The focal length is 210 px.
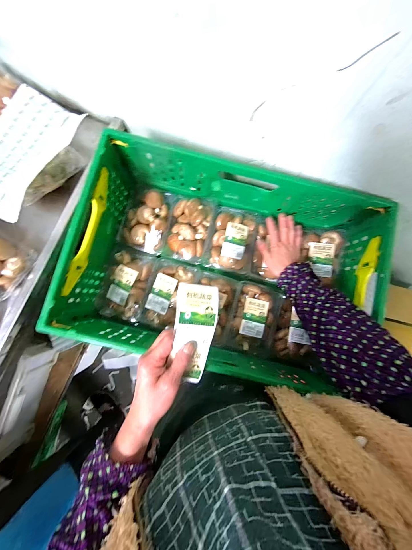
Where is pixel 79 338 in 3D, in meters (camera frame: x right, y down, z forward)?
(-0.217, 0.109, 0.360)

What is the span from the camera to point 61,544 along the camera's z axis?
231 millimetres

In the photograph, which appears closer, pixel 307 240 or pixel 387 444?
pixel 387 444

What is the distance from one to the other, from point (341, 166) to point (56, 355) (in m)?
1.009

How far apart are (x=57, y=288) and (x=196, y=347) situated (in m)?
0.271

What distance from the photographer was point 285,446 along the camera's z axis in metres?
0.209

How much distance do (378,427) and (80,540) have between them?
335 mm

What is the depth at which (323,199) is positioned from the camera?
1.571 ft

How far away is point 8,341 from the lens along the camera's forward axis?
0.440m

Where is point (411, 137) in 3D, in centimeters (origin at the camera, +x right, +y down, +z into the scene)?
(29.7, -19.9, 30.2)

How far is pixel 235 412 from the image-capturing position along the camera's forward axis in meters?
0.286

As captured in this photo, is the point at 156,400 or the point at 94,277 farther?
the point at 94,277

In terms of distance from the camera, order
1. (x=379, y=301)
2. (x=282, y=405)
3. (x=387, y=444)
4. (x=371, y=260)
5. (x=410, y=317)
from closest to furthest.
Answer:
(x=387, y=444) < (x=282, y=405) < (x=379, y=301) < (x=371, y=260) < (x=410, y=317)

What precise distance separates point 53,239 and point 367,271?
68.8 cm

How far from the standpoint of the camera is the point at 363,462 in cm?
17.0

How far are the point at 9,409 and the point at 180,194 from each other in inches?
30.67

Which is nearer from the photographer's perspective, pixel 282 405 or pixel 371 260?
pixel 282 405

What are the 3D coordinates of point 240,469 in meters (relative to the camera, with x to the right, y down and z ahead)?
(0.030, 0.170, 0.184)

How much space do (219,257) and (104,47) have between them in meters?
0.652

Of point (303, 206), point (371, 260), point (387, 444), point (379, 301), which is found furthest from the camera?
point (303, 206)

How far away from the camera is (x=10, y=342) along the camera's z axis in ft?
1.457

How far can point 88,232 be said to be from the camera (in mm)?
432

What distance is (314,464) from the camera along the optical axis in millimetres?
175
